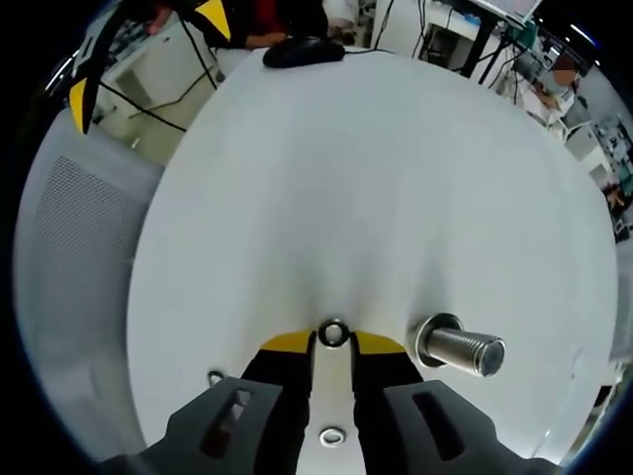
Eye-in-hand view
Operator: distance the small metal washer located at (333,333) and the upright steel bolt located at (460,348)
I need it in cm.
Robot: 7.5cm
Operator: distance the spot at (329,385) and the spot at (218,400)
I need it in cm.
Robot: 8.5cm
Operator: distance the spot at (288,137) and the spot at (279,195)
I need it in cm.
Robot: 5.8cm
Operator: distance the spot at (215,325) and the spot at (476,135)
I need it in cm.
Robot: 30.7cm
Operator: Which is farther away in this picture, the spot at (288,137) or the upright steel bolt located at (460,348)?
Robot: the spot at (288,137)
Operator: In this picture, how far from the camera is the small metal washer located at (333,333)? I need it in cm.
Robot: 12.1cm
